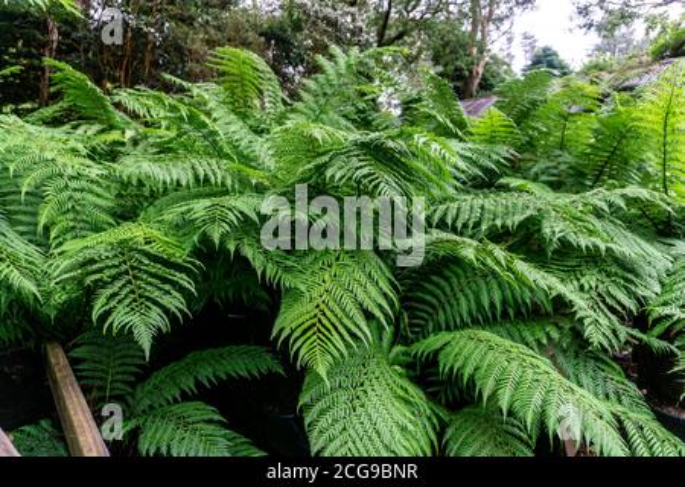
Check whether the wooden plank at column 73, row 407 measures more than 0.16 meters from side to side. Yes or no?
Answer:
No
